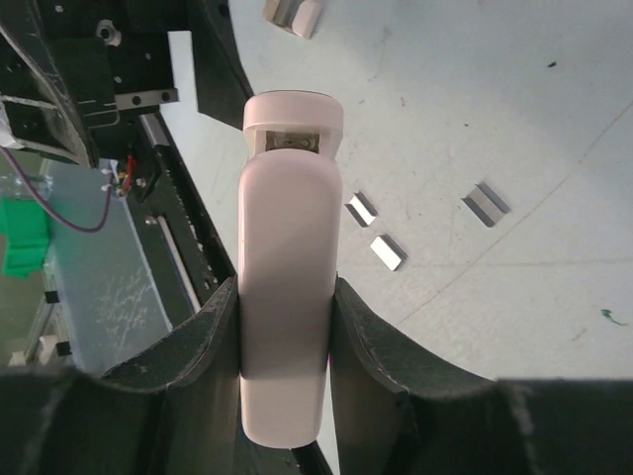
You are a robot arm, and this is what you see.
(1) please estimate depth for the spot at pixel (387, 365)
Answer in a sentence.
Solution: The camera is separated from the spot at pixel (387, 365) by 7.6 cm.
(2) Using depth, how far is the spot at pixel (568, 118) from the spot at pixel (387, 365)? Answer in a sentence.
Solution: Measured point to point, the spot at pixel (568, 118) and the spot at pixel (387, 365) are 22.9 cm apart.
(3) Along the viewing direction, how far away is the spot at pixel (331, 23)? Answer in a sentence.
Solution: The spot at pixel (331, 23) has a depth from the camera of 35.9 cm.
